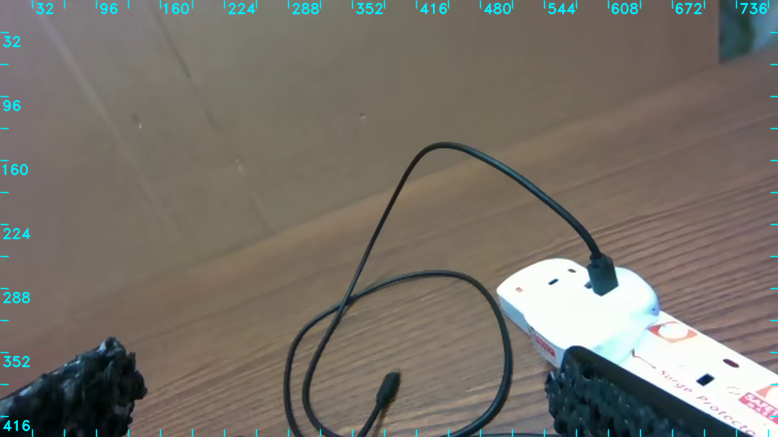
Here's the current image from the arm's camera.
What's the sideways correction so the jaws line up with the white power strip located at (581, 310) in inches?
5.1 to the right
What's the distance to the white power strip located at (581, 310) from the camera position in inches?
9.6
